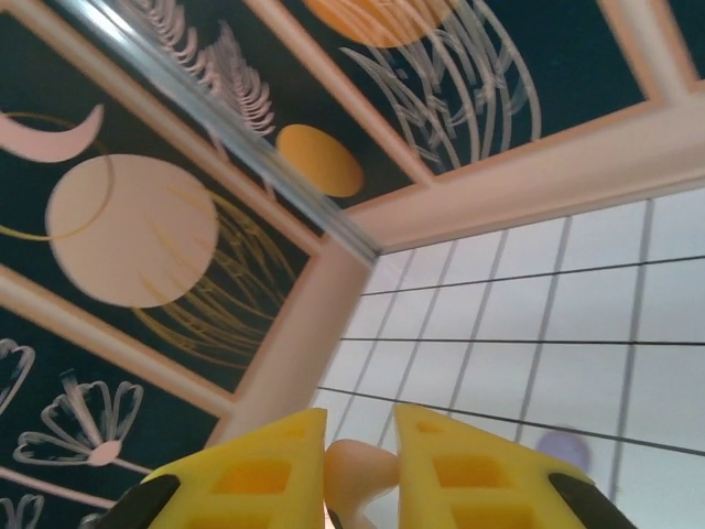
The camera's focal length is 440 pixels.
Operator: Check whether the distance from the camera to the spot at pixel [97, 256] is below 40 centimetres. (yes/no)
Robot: No
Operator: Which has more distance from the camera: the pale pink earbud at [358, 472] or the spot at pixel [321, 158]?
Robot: spot at pixel [321, 158]
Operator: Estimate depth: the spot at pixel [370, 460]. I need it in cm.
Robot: 9.5
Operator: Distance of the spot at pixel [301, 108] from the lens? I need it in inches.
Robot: 28.0
